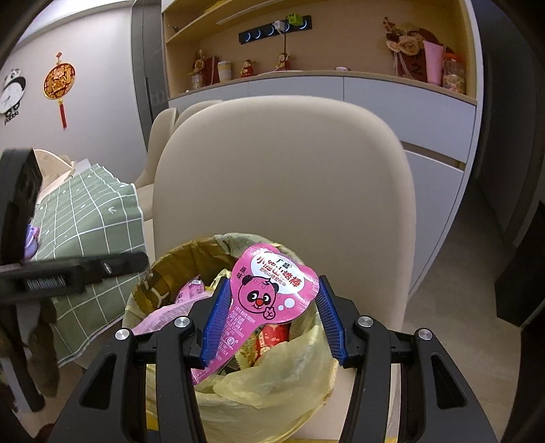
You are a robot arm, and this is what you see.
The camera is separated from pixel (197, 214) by 11 in.
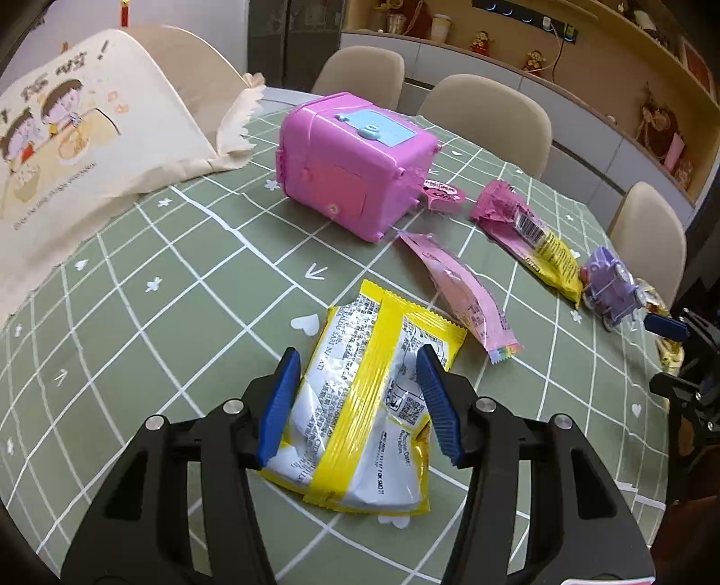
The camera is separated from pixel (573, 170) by 28 in.
